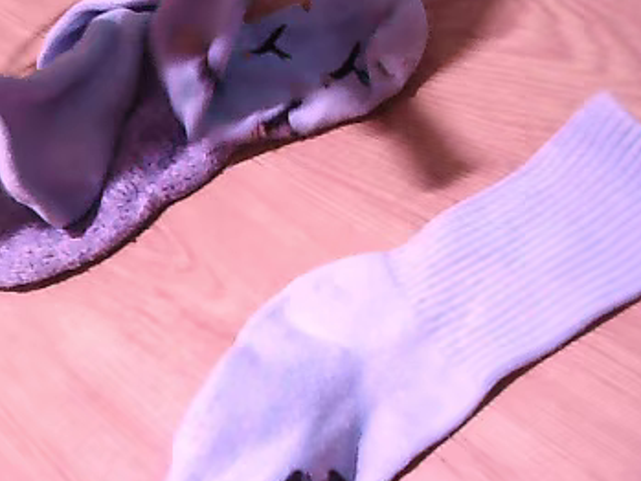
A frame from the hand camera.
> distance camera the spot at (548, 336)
10.3in
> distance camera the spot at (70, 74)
13.4in
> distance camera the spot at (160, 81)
14.3in
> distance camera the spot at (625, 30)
13.1in
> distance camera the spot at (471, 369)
10.2in
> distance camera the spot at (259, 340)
10.8in
